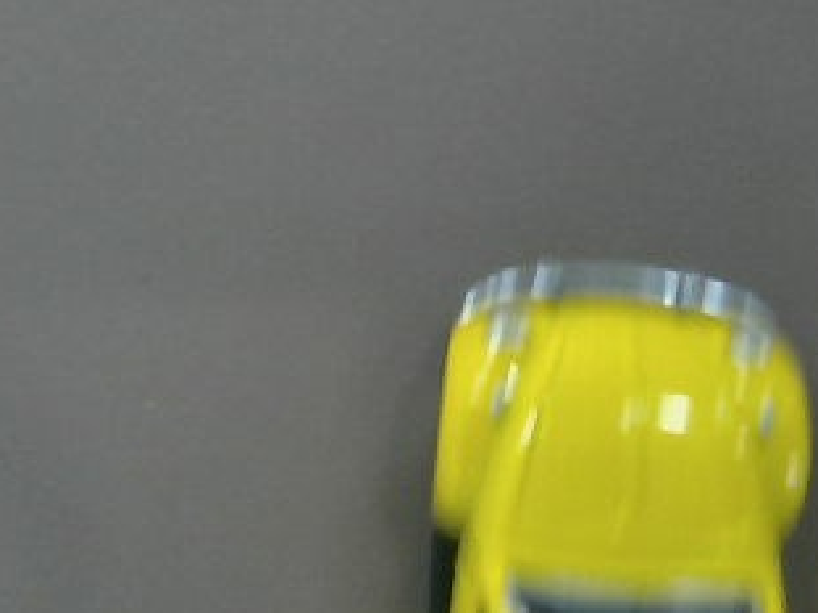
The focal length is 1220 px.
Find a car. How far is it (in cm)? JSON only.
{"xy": [627, 411], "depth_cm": 14.0}
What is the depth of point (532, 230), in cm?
17.6
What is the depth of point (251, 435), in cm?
17.4
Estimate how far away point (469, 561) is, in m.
0.14
